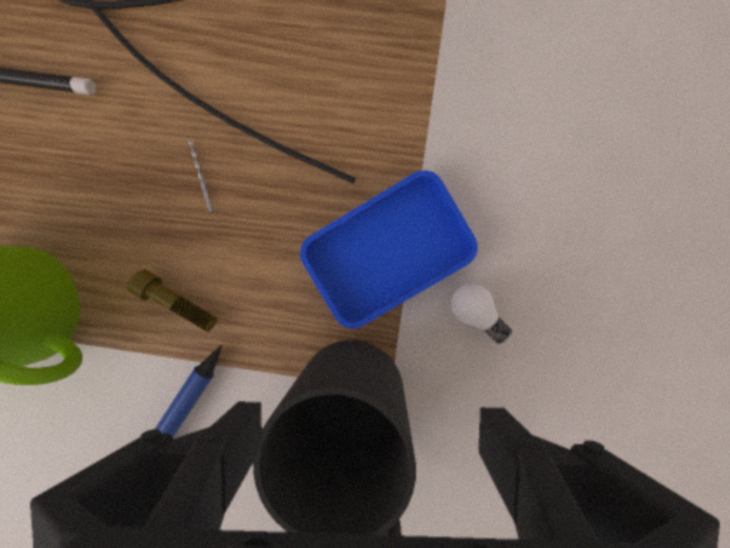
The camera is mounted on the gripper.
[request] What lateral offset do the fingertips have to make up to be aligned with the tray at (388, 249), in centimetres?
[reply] Right by 1.2cm
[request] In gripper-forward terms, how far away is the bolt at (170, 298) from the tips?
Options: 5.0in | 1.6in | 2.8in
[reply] 5.0in
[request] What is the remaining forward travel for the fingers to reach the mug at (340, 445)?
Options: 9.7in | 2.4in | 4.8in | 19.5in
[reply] 4.8in
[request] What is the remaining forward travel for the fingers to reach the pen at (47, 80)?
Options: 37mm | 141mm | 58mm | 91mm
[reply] 141mm
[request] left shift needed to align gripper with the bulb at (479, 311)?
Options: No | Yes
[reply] No
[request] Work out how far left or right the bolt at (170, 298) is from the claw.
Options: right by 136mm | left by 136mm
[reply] left by 136mm
